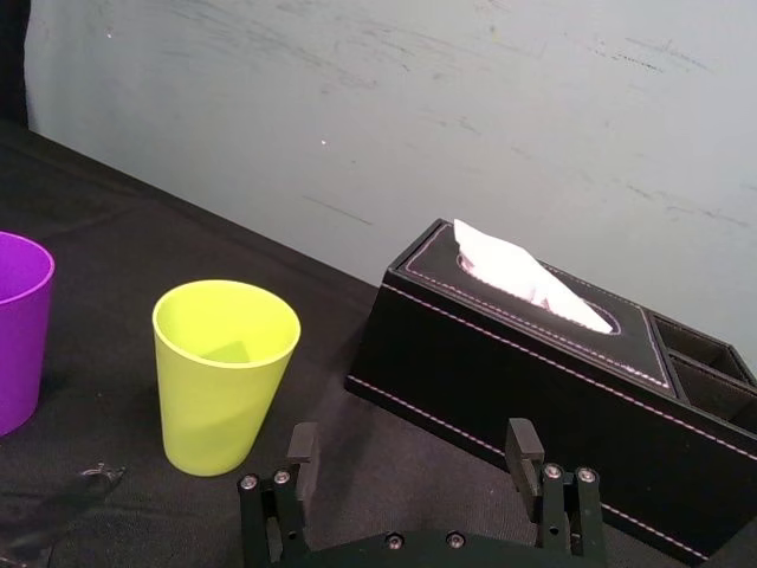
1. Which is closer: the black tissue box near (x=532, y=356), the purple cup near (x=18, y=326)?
The purple cup.
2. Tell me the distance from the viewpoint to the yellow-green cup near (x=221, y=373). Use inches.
7.3 in.
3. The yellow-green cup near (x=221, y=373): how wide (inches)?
2.1 in.
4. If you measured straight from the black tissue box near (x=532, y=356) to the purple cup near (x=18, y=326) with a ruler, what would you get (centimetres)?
24.2 cm.
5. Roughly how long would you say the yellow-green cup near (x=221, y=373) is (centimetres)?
9.4 cm.
